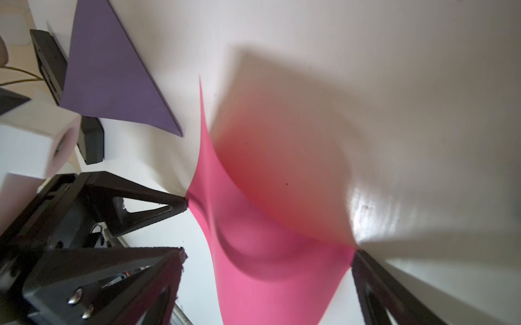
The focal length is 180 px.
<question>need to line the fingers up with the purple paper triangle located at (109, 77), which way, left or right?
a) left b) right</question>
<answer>a)</answer>
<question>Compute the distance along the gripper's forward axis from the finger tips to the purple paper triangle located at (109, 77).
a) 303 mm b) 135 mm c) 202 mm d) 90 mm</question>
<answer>b)</answer>
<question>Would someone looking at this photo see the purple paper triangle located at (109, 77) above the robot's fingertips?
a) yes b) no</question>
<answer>a)</answer>
